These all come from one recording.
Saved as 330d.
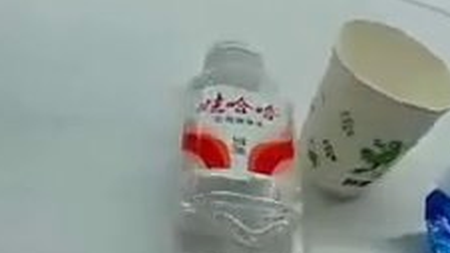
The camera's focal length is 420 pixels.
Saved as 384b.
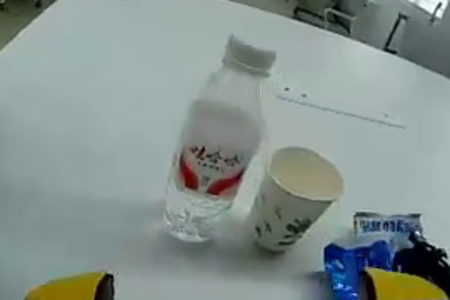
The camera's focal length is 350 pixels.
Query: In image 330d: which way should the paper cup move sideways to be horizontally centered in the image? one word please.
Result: Left
